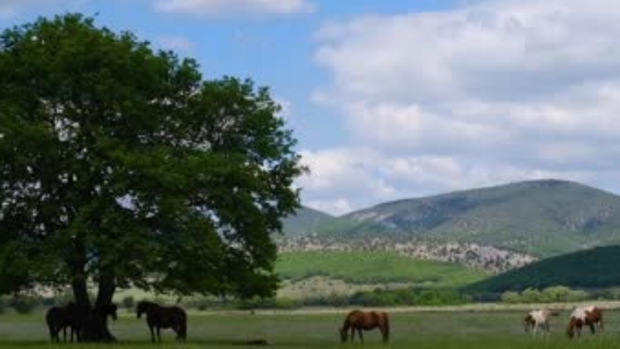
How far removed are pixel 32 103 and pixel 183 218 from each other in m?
8.80

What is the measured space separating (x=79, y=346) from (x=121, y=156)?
8389mm

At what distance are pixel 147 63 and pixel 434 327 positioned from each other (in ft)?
112

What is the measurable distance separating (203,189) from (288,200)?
5818 millimetres

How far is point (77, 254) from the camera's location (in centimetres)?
4454

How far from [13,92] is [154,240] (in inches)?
373

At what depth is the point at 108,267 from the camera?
44376 mm

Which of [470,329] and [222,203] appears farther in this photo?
[470,329]

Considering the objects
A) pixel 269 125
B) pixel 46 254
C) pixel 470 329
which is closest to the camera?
pixel 46 254

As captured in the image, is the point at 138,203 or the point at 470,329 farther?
the point at 470,329

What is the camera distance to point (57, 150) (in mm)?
44300

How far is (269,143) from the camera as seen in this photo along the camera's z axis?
50325 millimetres

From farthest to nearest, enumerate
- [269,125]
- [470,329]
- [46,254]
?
[470,329]
[269,125]
[46,254]

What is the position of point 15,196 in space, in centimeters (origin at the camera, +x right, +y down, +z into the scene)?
(-1366, 102, 4620)

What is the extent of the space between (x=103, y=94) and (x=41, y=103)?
3.23 metres

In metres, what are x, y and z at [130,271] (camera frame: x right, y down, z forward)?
(-8.01, 4.33, 44.35)

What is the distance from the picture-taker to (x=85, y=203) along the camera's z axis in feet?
150

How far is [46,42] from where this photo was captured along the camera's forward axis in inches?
1831

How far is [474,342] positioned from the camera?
46.0 metres

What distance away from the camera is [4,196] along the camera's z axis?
45893 millimetres

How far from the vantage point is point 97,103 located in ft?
153

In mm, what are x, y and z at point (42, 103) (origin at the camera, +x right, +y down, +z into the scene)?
(-12334, -3295, 45995)

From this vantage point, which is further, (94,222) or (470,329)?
(470,329)
